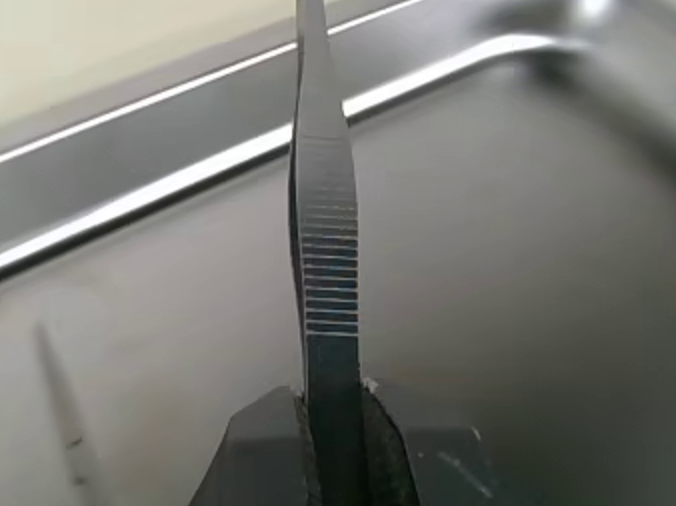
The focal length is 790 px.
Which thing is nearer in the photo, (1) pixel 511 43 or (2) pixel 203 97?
(2) pixel 203 97

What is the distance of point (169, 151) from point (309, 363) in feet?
0.450

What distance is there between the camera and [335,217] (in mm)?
98

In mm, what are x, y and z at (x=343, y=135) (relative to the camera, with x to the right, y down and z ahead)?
(1, -16, 108)

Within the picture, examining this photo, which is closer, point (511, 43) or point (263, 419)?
point (263, 419)

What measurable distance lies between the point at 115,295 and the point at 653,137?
178mm

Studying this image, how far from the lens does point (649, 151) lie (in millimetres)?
262

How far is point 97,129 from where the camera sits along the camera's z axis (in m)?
0.200

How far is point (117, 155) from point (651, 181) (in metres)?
0.162

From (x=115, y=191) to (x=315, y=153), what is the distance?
121mm

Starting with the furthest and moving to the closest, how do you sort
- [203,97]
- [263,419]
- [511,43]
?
[511,43] > [203,97] > [263,419]

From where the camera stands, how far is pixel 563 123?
26.8cm

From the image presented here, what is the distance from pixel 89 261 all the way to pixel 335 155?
0.391 feet

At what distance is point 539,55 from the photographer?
0.281m

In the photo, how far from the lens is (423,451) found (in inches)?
2.91

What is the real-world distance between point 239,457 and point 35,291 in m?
0.138

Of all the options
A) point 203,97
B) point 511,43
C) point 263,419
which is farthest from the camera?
point 511,43

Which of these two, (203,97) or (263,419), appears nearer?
(263,419)

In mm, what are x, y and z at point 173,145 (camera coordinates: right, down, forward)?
(-45, -30, 215)

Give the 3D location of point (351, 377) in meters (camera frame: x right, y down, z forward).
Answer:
(0.001, 0.014, 0.090)

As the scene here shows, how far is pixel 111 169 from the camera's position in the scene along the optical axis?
0.679 ft

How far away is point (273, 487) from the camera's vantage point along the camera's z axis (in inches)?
2.75

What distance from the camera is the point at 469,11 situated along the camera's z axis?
267 mm
